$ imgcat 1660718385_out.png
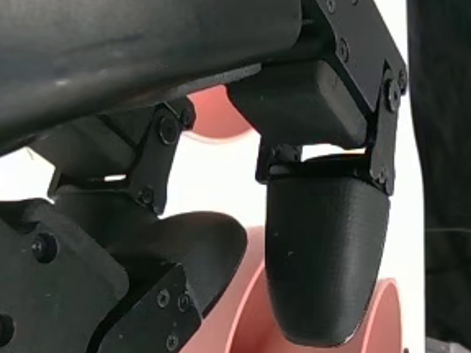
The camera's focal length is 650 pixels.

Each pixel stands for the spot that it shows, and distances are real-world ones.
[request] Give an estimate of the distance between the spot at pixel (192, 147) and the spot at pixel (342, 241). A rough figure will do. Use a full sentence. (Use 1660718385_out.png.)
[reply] The real-world distance between the spot at pixel (192, 147) and the spot at pixel (342, 241) is approximately 20 cm.
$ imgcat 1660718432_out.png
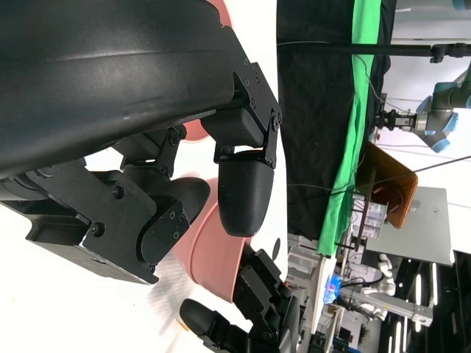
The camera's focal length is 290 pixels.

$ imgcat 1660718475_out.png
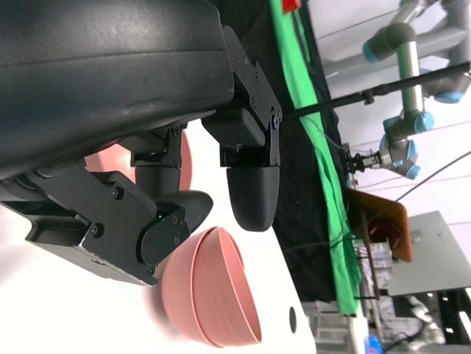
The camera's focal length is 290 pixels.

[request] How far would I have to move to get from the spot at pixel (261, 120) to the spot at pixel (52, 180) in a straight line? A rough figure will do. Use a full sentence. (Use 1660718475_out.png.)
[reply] The direct distance between the spot at pixel (261, 120) and the spot at pixel (52, 180) works out to 8 cm.
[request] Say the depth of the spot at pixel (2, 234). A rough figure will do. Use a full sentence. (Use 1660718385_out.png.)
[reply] The depth of the spot at pixel (2, 234) is 8 cm.
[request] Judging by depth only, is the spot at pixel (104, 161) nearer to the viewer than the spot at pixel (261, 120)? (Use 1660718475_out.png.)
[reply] No.
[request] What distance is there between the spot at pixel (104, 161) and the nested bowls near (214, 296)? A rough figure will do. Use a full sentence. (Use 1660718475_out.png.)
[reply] The spot at pixel (104, 161) and the nested bowls near (214, 296) are 15 cm apart.
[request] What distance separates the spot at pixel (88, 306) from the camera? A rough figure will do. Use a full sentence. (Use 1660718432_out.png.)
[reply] In camera coordinates, the spot at pixel (88, 306) has a depth of 23 cm.
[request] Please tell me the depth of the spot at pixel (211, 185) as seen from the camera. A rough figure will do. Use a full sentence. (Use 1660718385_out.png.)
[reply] Relative to the camera, the spot at pixel (211, 185) sits at a depth of 34 cm.
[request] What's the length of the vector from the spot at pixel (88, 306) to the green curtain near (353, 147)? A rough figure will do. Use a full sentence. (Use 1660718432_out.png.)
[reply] Taking depth into account, the spot at pixel (88, 306) and the green curtain near (353, 147) are 85 cm apart.
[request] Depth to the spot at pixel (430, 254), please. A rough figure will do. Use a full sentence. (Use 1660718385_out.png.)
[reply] From the look of it, the spot at pixel (430, 254) is 103 cm from the camera.
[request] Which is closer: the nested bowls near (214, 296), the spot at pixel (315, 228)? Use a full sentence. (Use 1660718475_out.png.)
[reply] Between the nested bowls near (214, 296) and the spot at pixel (315, 228), the one more in the foreground is the nested bowls near (214, 296).
